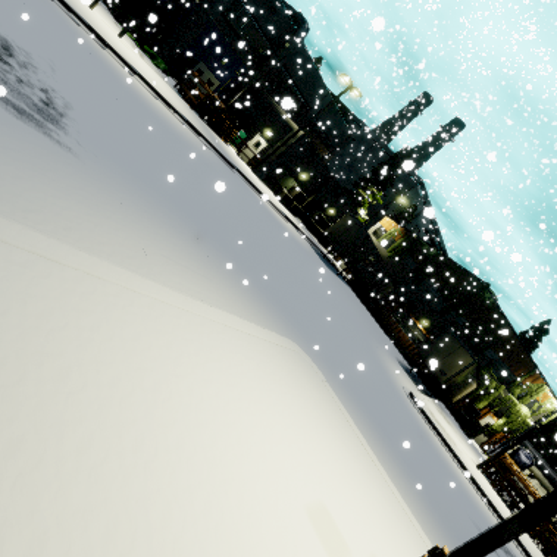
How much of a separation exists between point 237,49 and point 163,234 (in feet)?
106

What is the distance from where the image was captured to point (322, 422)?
9179 millimetres

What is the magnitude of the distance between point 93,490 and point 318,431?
5.70 m

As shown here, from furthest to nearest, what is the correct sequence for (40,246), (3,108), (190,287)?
(190,287) > (3,108) > (40,246)

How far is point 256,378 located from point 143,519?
13.6ft

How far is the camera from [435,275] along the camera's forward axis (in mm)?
50180

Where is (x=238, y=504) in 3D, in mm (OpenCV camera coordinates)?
(-430, 2280, 4914)

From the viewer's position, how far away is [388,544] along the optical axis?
791cm

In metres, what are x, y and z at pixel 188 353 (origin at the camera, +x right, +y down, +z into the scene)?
(-1.20, 0.97, 6.17)

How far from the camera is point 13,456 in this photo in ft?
9.82

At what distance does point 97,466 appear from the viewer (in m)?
3.58

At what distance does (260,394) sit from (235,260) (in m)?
6.28

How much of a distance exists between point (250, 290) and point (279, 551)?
782 centimetres

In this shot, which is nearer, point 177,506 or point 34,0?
point 177,506

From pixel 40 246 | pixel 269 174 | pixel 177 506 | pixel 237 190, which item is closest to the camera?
pixel 177 506

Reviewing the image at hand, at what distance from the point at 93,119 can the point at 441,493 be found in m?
15.1

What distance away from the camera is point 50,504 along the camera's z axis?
3030 mm

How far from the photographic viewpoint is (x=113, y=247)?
697cm

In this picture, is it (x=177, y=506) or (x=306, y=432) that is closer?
(x=177, y=506)

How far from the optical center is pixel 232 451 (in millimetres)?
5505

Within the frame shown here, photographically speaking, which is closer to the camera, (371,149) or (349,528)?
(349,528)

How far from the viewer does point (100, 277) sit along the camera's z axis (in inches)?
213

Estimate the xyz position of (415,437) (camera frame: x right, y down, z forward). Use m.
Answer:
(5.10, 5.97, 18.85)
